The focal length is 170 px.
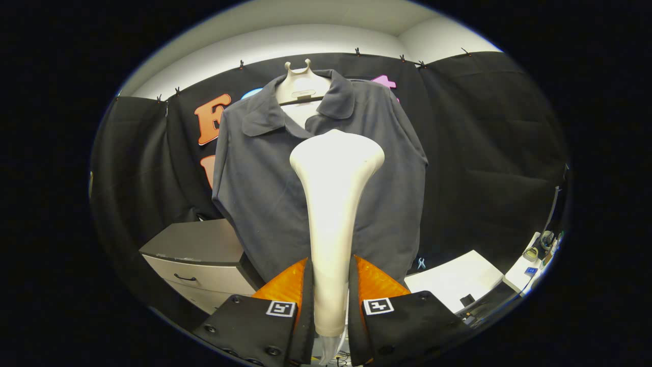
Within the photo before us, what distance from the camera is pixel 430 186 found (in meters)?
1.032

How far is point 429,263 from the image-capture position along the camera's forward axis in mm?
1232

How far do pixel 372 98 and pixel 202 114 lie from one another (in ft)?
3.632

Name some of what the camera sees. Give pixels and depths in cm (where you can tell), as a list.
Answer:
- cream plastic hanger (301, 84)
- grey drawer cabinet (204, 255): 32.8 cm
- white table (459, 281)
- smooth cream plastic garment steamer (333, 203): 12.8 cm
- dark grey collared shirt (265, 179): 31.2 cm
- black cloth wall (484, 153)

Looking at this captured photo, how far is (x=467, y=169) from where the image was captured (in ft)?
2.889

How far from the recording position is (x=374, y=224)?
1.150 ft

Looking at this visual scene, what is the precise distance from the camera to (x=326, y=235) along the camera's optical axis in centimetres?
12.3

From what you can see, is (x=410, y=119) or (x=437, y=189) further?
(x=437, y=189)

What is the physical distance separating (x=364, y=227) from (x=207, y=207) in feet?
4.042

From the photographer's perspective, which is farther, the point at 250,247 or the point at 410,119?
the point at 410,119

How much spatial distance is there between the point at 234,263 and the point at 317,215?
1.085 feet

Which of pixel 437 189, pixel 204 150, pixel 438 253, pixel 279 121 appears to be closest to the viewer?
pixel 279 121

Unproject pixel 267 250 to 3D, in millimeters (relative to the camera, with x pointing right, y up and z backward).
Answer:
(-136, -150, -326)

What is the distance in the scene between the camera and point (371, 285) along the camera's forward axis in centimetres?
8.5

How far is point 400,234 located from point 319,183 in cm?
30.6

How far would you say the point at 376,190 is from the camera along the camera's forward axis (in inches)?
13.33

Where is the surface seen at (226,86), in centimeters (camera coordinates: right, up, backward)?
(-68.4, 78.5, -72.2)

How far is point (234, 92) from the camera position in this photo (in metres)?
0.750
